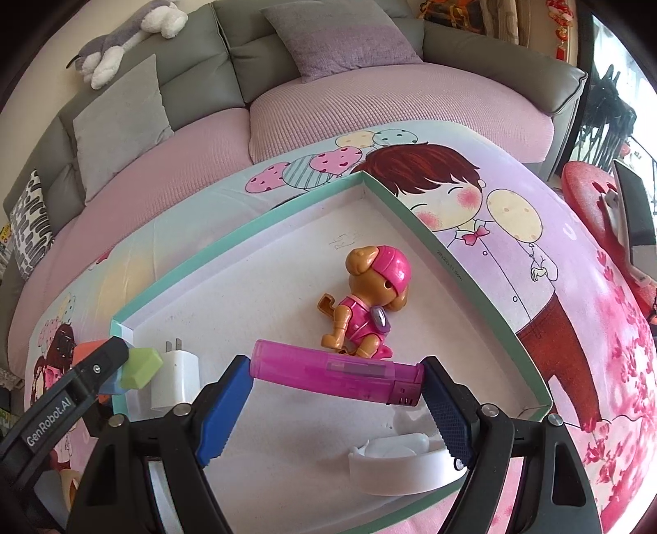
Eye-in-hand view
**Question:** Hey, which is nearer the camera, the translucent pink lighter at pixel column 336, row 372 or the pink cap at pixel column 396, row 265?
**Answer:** The translucent pink lighter

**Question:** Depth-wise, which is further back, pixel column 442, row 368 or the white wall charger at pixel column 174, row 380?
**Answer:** The white wall charger at pixel column 174, row 380

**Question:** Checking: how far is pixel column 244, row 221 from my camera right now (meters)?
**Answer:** Approx. 0.242 meters

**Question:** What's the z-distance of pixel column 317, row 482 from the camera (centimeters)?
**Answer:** Approx. 12.2 centimeters

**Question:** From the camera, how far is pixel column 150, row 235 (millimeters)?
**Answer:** Approx. 279 millimeters

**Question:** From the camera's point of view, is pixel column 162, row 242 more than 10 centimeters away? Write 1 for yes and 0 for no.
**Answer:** 1

